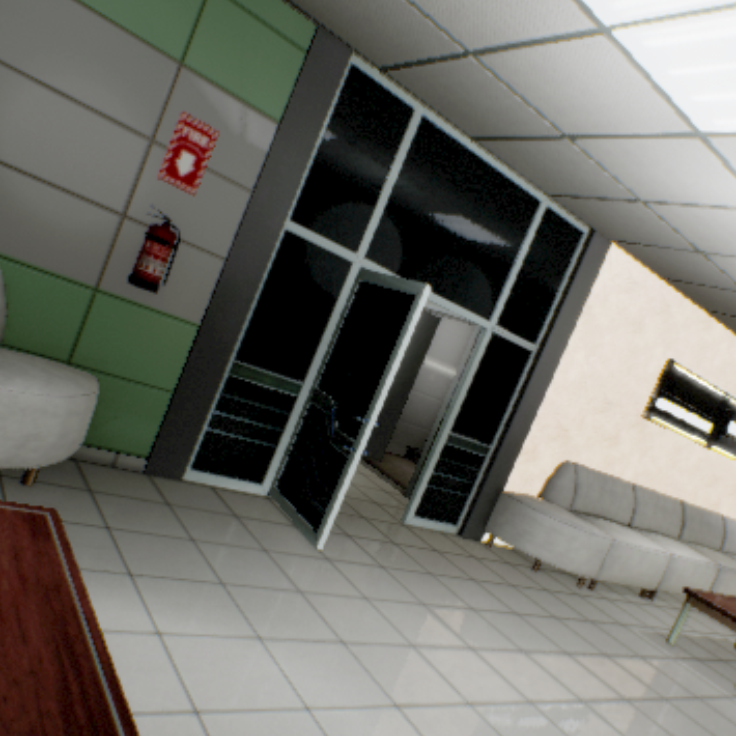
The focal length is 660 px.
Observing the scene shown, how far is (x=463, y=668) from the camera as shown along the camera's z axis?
11.9 feet

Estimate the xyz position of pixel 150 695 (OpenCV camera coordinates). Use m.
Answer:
(-0.79, 1.20, 2.38)

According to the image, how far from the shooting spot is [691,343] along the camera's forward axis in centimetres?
788

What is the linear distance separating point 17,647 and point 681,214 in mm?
5151

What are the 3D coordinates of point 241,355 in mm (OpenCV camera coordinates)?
(-931, -75, 4940)

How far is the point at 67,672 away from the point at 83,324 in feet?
10.3

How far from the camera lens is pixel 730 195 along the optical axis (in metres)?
4.42

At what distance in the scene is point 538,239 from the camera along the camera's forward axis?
6.22 meters

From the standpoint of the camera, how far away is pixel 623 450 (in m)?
7.72

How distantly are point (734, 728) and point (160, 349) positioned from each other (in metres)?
4.72

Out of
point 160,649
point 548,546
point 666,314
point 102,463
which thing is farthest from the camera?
point 666,314

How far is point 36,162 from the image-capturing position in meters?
3.93

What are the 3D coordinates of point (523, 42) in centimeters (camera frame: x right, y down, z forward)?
(85, -176, 368)

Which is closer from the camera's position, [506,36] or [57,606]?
[57,606]

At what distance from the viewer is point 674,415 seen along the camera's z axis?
7.98 m

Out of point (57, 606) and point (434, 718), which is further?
point (434, 718)

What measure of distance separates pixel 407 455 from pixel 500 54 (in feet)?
23.1

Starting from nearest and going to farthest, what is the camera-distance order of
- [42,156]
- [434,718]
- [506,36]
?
[434,718] → [506,36] → [42,156]

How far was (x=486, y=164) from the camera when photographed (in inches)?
223

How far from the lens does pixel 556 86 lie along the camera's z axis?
13.0 feet

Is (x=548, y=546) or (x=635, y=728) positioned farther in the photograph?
(x=548, y=546)

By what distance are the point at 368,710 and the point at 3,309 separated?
2.96m

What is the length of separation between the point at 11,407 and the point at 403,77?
11.1ft
